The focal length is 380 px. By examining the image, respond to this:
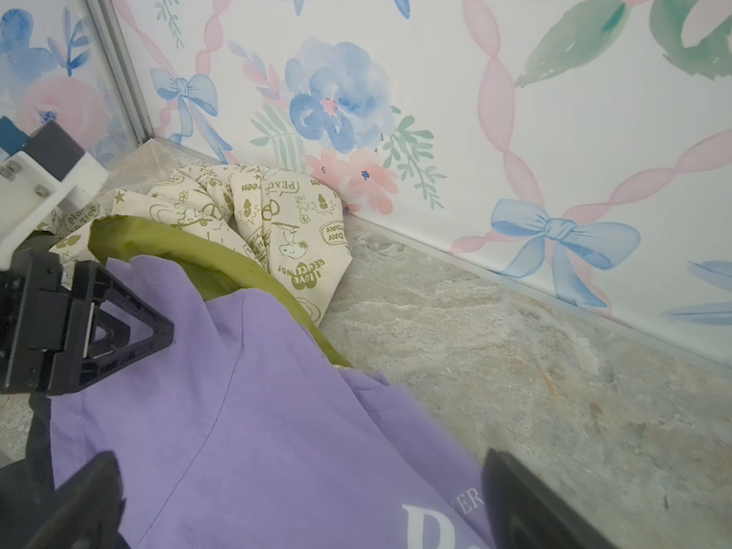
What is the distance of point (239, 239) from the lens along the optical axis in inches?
16.23

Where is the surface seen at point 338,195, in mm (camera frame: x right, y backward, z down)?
(-43, -531, -104)

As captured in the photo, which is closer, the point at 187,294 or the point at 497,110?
the point at 187,294

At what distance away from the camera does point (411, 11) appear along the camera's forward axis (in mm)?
383

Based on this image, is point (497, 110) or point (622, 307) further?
point (622, 307)

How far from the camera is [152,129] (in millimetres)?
659

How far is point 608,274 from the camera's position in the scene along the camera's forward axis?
0.493 metres

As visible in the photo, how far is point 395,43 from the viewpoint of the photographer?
40.9cm

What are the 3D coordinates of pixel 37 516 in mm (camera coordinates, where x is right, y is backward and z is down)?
(-63, -65, 44)

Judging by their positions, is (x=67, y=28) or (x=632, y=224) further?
(x=67, y=28)

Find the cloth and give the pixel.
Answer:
(258, 444)

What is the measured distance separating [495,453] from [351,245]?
0.439 m

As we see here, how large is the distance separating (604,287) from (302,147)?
42.0cm

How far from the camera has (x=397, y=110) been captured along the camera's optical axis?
17.98 inches

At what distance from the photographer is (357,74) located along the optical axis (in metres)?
0.444

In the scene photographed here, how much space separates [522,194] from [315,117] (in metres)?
0.273

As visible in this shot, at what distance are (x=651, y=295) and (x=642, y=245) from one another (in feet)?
0.227

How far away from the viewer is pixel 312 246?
0.452 m
